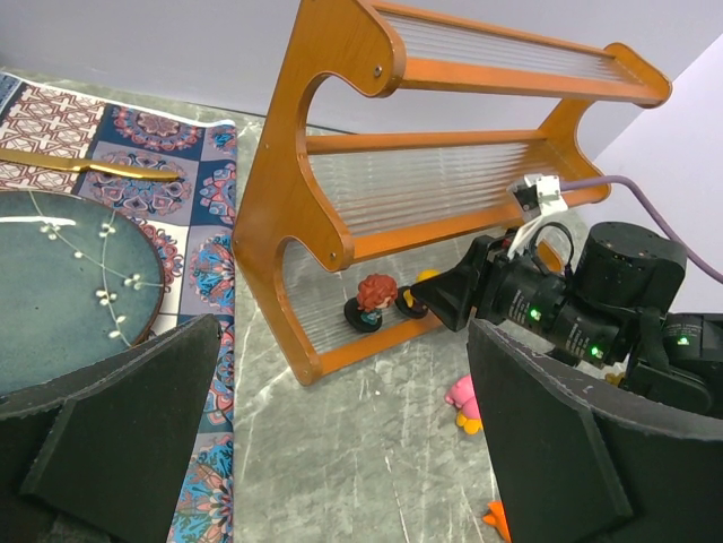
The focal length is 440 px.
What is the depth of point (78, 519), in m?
0.077
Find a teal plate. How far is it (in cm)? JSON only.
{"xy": [81, 272], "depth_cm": 41.1}
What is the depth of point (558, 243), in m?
0.819
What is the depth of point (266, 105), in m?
0.671
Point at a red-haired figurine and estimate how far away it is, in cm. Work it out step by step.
Location: (377, 289)
Opposite edges: (356, 328), (384, 275)
Size in pixels = √((384 - 356)² + (328 - 275)²) = 60 px
True size ≈ 6.7 cm
Distance = focal length · true size / size in pixels = 440 · 6.7 / 60 = 49.1 cm
